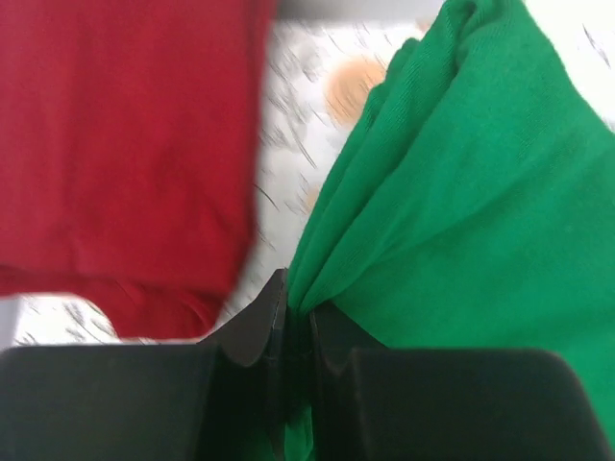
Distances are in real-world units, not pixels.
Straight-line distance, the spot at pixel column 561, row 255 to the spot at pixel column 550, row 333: 1.2 inches.
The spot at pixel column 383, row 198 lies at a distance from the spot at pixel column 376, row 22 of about 5.7 inches.
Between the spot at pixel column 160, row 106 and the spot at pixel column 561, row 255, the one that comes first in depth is the spot at pixel column 561, row 255.
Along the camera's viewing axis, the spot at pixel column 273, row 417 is 3.2 inches out.
